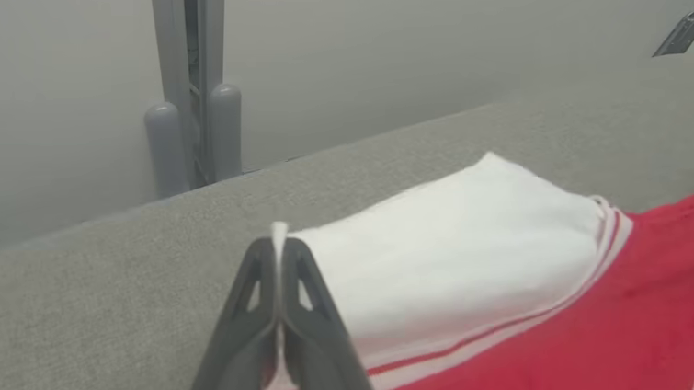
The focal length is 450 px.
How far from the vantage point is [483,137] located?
374mm

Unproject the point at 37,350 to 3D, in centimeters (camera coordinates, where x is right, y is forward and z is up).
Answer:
(-13.3, 17.5, -6.7)

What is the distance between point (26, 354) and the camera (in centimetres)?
17.3

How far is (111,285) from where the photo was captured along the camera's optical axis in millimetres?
207

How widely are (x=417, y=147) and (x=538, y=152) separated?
100 millimetres

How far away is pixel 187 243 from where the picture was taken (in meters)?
0.235

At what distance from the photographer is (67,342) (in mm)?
181

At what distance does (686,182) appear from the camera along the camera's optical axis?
381mm

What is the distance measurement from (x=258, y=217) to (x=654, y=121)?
395 mm

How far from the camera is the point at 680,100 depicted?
488 millimetres

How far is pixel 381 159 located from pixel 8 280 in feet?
0.772

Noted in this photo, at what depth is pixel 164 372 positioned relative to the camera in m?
0.182

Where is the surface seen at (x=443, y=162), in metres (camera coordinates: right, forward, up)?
(0.068, 0.334, 0.023)

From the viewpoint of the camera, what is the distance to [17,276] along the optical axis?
200 mm

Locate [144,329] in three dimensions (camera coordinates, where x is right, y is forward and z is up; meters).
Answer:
(-0.092, 0.194, -0.061)
